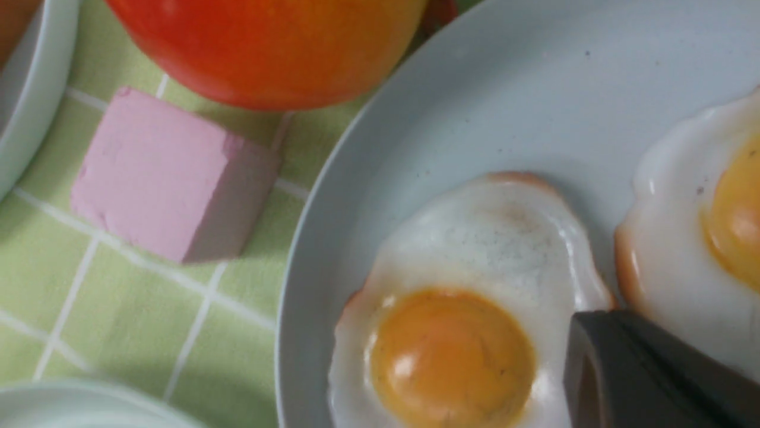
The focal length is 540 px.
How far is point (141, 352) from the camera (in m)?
0.17
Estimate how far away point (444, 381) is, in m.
0.12
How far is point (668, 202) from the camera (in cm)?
12.2
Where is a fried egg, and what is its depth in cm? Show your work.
Pixel: (469, 297)
Edge pixels: (349, 300), (612, 300)
Apparent size = 612 − 349 = 263 px
Physical size ≈ 6.3 cm
Distance = focal length × physical size ÷ apparent size = 540 × 6.3 ÷ 263 = 12.9 cm
